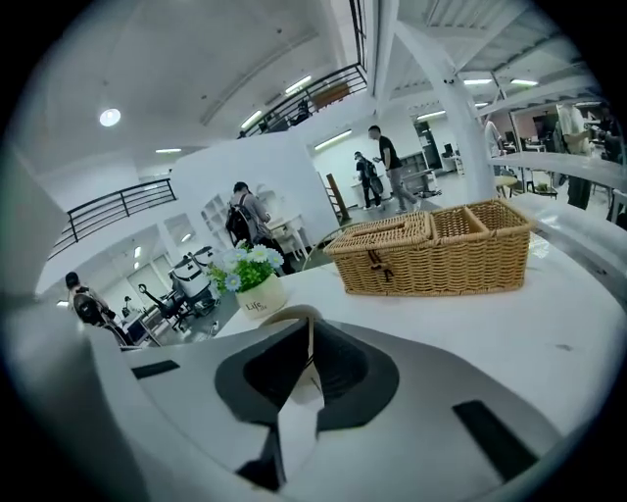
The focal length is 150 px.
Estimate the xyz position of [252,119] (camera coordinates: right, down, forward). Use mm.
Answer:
(-2253, -4719, 4169)

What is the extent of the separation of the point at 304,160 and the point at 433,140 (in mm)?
3902

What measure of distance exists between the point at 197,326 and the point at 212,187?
269.8cm

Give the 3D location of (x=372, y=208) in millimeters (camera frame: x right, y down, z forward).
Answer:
(1576, -1049, 3716)

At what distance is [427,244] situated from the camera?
0.509ft

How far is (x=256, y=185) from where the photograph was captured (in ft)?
8.22

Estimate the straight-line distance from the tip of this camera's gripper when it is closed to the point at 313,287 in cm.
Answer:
26.1

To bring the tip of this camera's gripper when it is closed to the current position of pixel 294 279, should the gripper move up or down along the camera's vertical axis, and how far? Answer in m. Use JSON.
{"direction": "down", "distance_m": 0.048}

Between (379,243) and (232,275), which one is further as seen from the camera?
(232,275)

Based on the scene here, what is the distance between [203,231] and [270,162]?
2400mm

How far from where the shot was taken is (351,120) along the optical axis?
3.07m

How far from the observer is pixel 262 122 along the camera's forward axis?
11.154ft

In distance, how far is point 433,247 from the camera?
0.498 ft

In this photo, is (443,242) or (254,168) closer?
(443,242)

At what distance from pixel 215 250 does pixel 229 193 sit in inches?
59.37

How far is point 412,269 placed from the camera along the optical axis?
0.592 feet

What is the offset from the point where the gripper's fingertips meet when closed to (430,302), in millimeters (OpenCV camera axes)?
(174, 25, 65)

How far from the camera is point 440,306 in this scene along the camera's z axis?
15.7 centimetres

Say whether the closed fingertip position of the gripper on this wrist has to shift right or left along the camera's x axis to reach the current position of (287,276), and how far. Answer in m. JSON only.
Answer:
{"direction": "left", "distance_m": 0.084}

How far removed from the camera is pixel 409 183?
3.54m

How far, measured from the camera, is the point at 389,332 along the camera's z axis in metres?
0.17

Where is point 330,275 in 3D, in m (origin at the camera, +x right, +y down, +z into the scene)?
(0.045, 0.072, 0.383)

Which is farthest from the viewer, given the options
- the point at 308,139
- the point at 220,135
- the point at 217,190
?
the point at 220,135

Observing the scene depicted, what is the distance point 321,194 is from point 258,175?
1216 millimetres

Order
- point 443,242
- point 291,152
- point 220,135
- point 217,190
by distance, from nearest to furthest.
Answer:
point 443,242
point 291,152
point 217,190
point 220,135

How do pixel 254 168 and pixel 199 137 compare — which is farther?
pixel 199 137

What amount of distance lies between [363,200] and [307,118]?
2.70 m
